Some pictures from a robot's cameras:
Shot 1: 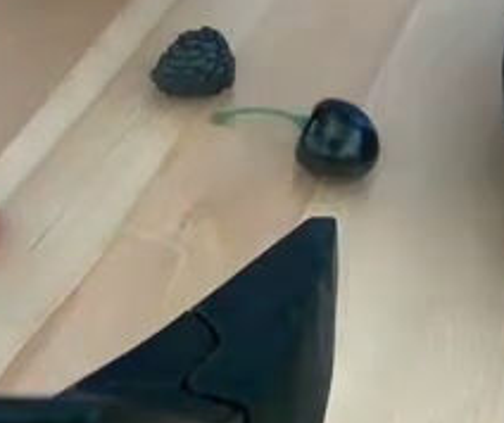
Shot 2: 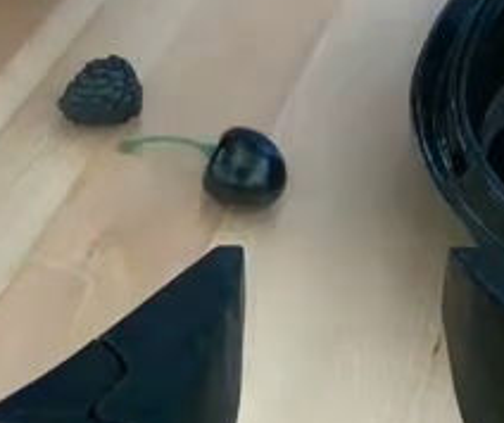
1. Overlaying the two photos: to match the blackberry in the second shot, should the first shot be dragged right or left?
left
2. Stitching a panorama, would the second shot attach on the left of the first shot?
no
